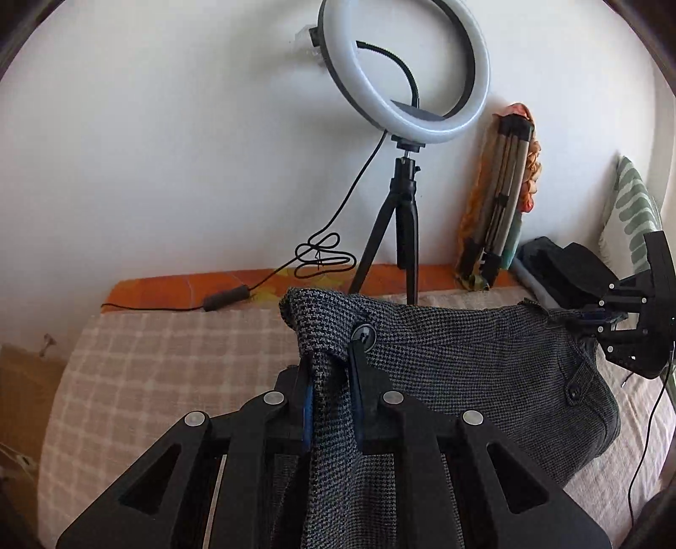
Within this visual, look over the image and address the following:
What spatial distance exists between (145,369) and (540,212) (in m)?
0.763

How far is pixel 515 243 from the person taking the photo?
36.7cm

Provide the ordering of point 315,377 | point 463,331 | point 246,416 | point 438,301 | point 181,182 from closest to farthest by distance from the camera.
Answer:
point 246,416, point 315,377, point 463,331, point 181,182, point 438,301

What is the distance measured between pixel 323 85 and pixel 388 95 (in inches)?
3.30

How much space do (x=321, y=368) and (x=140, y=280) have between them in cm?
44.4

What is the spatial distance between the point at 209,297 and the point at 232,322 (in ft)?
0.199

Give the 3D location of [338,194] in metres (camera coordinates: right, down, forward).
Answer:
(0.009, -0.122, 0.358)

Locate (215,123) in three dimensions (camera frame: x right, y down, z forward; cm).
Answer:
(-14.9, -20.0, 26.4)

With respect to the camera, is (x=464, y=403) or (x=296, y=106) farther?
(x=296, y=106)

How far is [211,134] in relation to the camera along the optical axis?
272mm

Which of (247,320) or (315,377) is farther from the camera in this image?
(247,320)

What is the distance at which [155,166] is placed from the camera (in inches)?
10.91

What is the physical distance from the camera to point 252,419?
66 mm

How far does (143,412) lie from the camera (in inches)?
8.03

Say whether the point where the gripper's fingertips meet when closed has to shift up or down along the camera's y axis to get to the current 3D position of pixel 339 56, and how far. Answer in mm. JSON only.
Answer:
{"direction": "up", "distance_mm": 235}

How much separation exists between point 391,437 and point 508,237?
1.428ft

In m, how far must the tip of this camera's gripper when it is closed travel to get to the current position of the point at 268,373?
0.167

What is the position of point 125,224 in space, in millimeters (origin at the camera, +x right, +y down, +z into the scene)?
(-337, -90, 316)

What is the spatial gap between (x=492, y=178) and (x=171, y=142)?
477mm

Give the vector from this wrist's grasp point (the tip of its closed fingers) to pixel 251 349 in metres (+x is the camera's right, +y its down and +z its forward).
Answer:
(-0.095, 0.048, 0.158)

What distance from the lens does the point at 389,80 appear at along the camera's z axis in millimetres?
251

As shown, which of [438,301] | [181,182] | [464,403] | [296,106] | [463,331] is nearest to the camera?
[464,403]

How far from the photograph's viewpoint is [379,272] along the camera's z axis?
1.416 ft

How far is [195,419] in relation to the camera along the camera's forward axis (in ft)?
0.207

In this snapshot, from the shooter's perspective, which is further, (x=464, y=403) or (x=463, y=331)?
(x=463, y=331)

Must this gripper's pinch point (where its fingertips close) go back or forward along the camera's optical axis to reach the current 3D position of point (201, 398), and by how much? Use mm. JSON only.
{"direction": "forward", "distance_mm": 102}

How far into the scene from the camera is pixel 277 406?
0.073m
